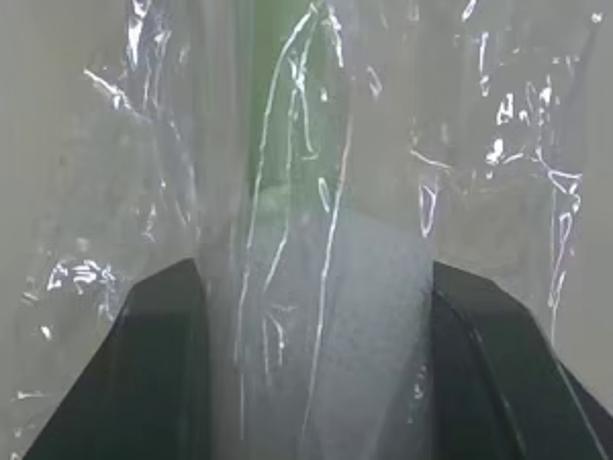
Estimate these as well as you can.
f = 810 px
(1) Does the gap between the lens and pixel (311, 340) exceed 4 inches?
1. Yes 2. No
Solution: 2. No
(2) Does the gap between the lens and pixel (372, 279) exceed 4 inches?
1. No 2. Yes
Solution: 1. No
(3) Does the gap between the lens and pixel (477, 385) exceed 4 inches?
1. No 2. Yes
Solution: 1. No
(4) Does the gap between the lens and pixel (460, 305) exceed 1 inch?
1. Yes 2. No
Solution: 1. Yes
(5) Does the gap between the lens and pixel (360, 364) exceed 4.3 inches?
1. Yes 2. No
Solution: 2. No
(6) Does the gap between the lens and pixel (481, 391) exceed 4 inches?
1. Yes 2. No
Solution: 2. No
